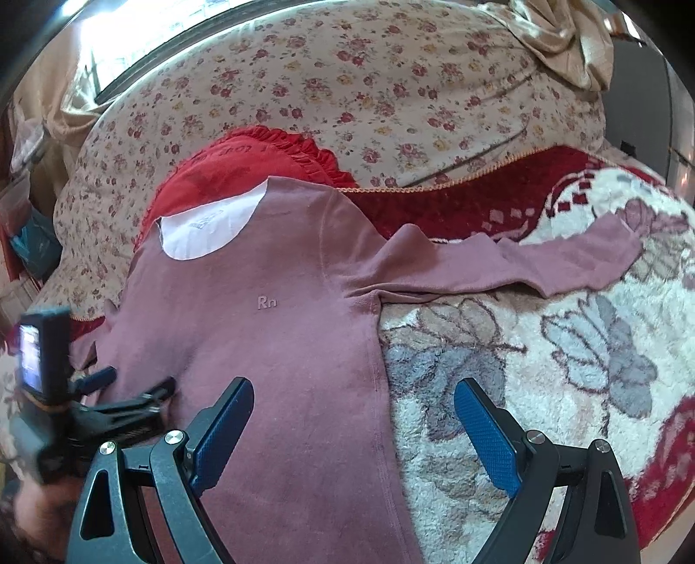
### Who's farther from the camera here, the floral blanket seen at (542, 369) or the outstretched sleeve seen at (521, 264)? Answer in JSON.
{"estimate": "outstretched sleeve"}

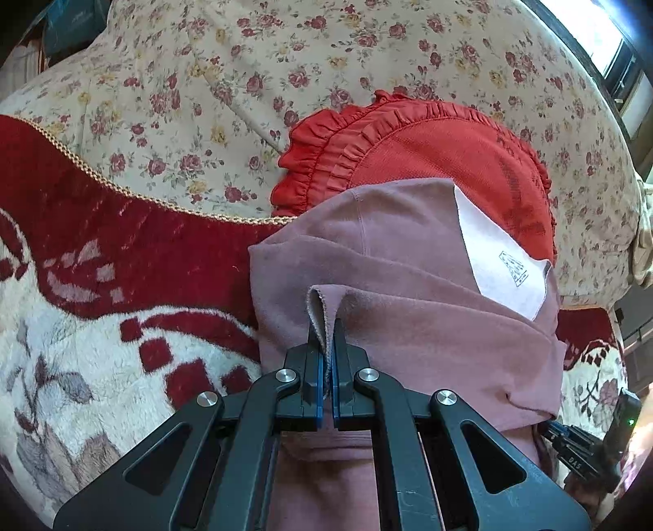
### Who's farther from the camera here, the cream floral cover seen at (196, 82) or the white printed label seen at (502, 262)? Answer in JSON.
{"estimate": "cream floral cover"}

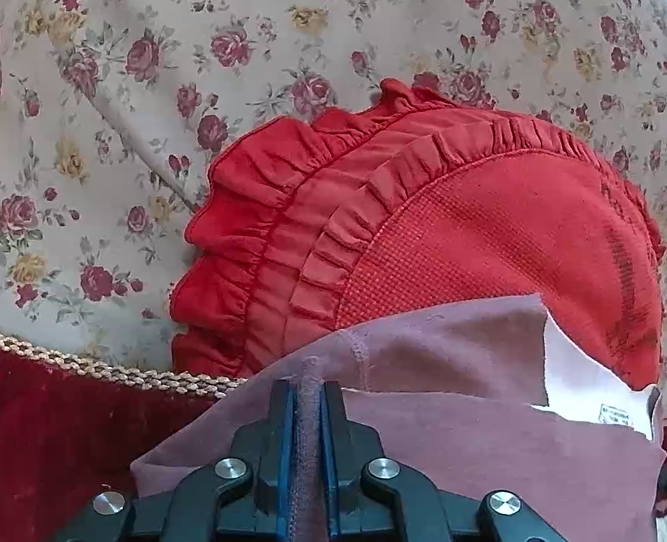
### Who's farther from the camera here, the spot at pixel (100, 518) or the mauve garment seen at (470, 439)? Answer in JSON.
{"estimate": "mauve garment seen at (470, 439)"}

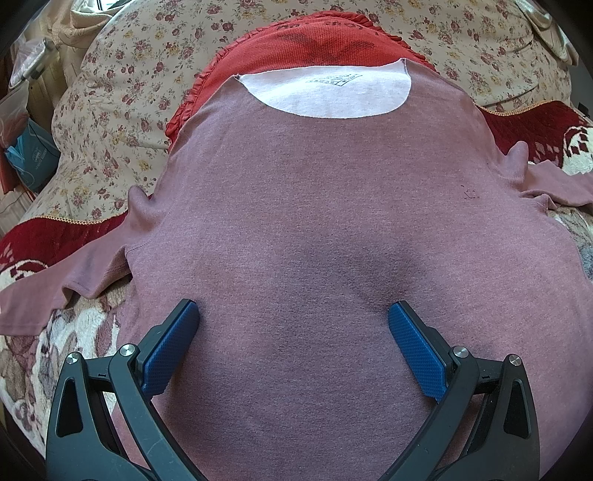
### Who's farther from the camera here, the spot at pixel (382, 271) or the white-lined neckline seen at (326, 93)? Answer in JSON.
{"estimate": "white-lined neckline seen at (326, 93)"}

